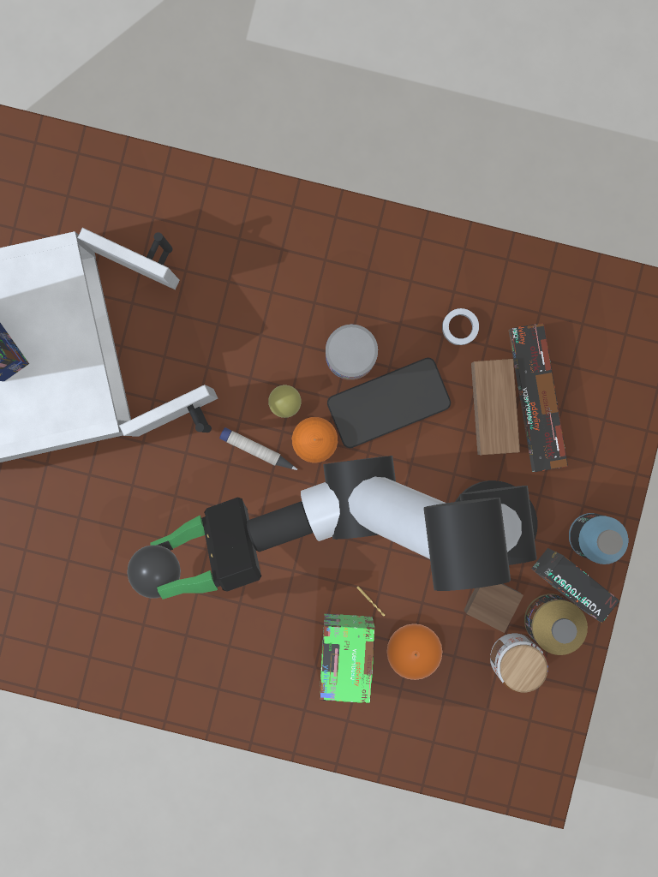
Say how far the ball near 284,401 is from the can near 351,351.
0.4 ft.
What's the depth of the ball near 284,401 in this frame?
8.1 ft.
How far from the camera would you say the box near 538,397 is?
8.1 ft.
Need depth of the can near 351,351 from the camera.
7.8 ft.
